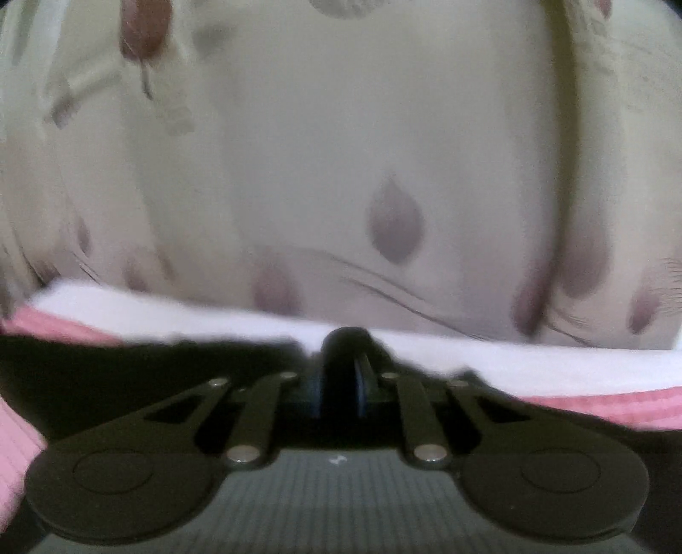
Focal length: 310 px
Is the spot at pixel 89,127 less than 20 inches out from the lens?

Yes.

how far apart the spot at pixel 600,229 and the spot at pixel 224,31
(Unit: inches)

13.9 inches.

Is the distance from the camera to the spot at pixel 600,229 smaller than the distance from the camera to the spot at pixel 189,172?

Yes.

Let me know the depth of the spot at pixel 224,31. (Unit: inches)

7.5 inches.

